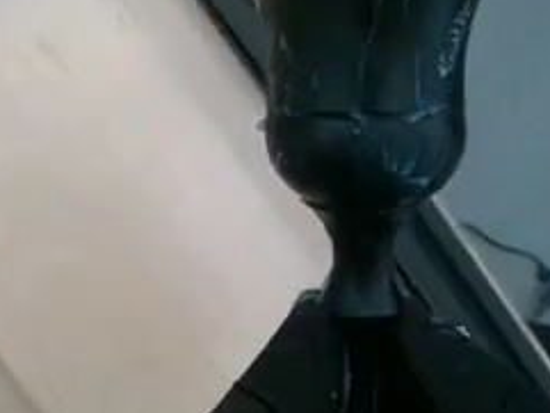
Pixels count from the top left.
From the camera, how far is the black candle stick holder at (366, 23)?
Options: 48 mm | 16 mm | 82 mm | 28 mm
82 mm
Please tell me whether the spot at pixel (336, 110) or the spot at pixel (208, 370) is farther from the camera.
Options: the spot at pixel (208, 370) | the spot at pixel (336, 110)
the spot at pixel (208, 370)
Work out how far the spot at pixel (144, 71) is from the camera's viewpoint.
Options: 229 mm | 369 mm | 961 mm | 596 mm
229 mm
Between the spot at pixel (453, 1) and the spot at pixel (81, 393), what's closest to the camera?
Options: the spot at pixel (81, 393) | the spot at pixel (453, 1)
the spot at pixel (453, 1)
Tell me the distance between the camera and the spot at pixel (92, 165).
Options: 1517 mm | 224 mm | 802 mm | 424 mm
224 mm
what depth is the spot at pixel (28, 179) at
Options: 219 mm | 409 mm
219 mm
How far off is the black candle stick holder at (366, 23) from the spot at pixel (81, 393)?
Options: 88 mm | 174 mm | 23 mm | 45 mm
174 mm
